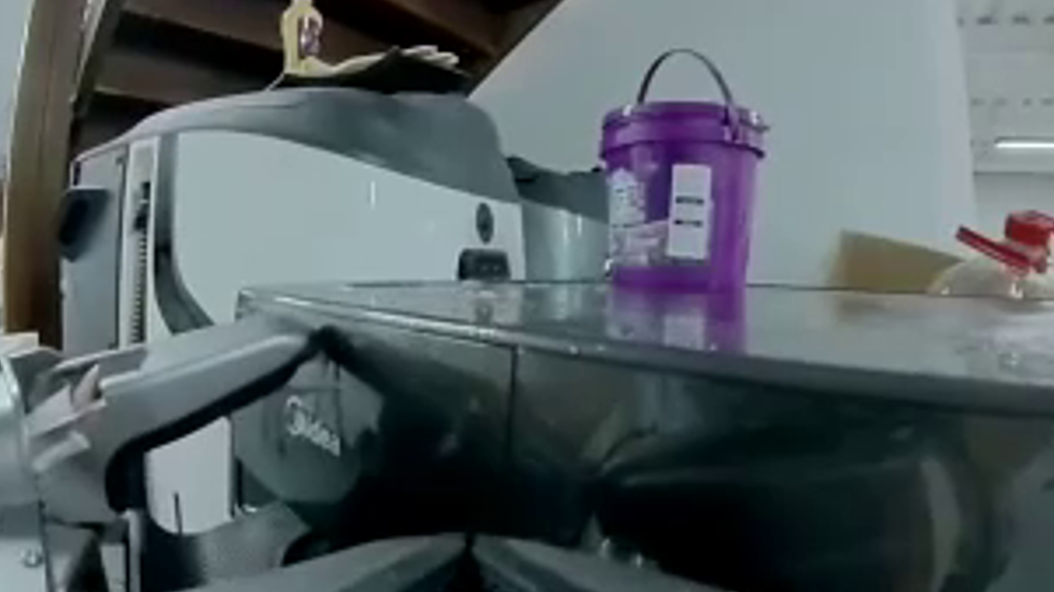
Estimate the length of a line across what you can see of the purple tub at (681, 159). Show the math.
Real span ≈ 14.2 cm
Edge pixels: (605, 166), (755, 174)
Apparent span = √((755 − 605)² + (174 − 166)²) = 150 px
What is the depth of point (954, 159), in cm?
109.8
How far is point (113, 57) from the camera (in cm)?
122.9
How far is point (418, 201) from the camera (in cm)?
56.8
